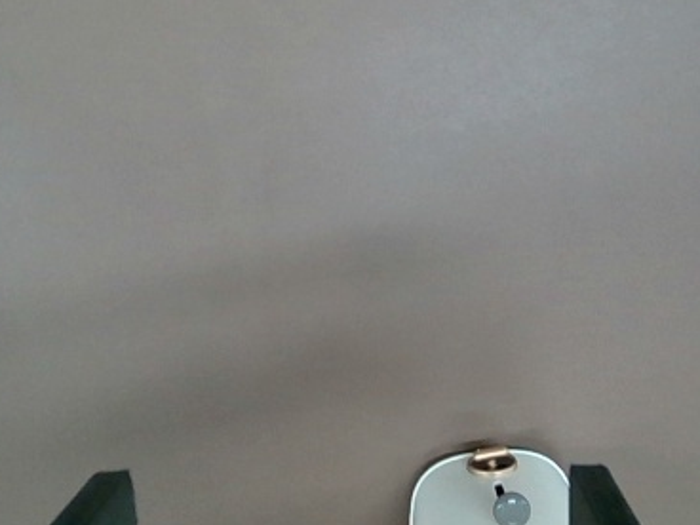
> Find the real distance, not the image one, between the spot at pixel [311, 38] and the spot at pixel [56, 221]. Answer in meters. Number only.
0.260
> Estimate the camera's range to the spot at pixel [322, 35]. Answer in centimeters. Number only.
58.4
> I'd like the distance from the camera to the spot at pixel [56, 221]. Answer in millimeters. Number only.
627
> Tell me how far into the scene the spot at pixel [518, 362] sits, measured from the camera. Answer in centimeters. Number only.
61.3
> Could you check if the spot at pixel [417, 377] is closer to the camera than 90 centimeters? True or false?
true
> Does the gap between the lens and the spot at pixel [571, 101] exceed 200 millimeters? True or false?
true
